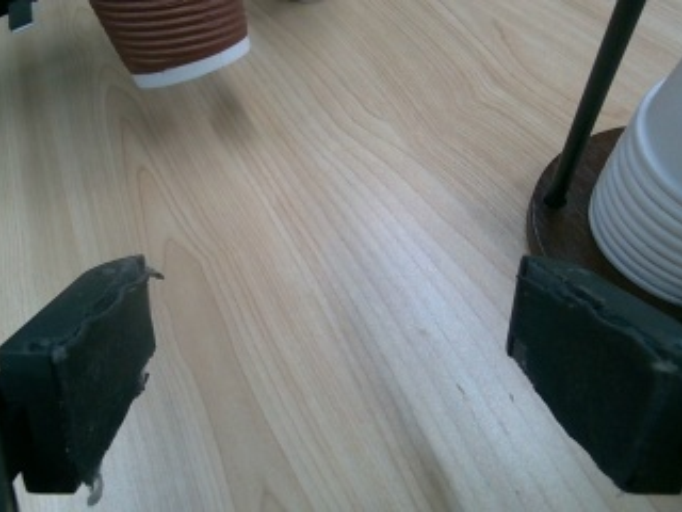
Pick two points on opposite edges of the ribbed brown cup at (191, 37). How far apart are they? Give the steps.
Actual span ~ 6.1 cm
Edge pixels: (109, 37), (244, 37)
Apparent span = 244 - 109 = 135 px
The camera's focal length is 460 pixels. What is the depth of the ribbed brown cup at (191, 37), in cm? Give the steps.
Depth = focal length * actual span / apparent span = 460 * 6.1 / 135 = 20.8 cm
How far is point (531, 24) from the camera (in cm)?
26.6
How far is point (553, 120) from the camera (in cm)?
22.7
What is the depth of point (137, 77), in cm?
22.5
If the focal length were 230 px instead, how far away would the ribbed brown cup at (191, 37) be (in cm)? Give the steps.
Depth = focal length * actual span / apparent span = 230 * 6.1 / 135 = 10.4 cm
